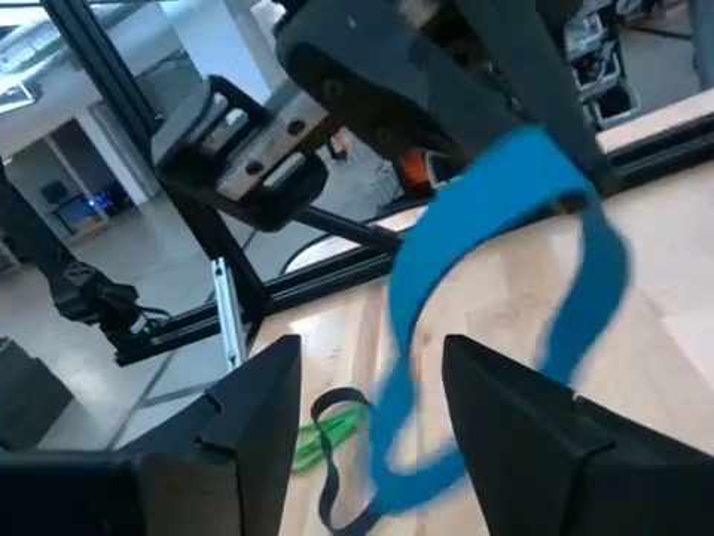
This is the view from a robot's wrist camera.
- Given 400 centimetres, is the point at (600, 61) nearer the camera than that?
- yes
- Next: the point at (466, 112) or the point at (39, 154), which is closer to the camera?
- the point at (466, 112)
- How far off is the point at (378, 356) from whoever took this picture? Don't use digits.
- forty-eight centimetres
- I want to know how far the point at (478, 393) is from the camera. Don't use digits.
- nine centimetres
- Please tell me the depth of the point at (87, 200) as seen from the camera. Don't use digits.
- four hundred ninety-seven centimetres
